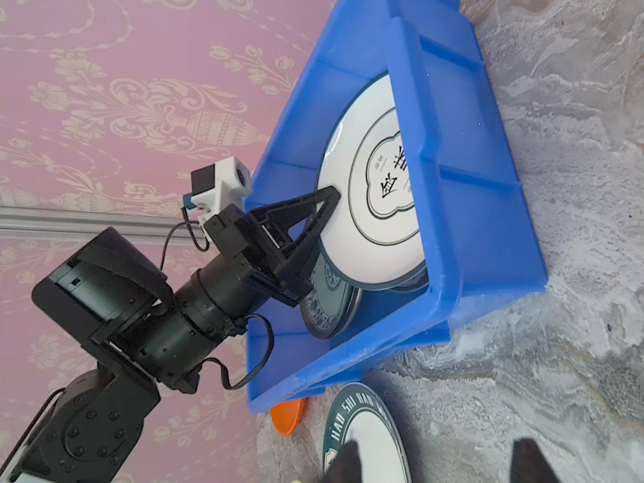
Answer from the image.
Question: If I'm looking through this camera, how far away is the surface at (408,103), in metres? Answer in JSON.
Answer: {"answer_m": 0.229}

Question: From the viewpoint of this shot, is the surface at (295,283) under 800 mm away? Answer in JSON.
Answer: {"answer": true}

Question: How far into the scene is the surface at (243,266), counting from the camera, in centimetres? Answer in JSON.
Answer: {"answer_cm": 37.6}

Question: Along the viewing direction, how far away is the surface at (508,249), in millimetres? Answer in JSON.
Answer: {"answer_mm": 232}

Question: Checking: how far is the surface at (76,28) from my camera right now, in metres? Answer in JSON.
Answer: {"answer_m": 0.538}

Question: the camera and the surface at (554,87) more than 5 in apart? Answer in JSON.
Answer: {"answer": true}

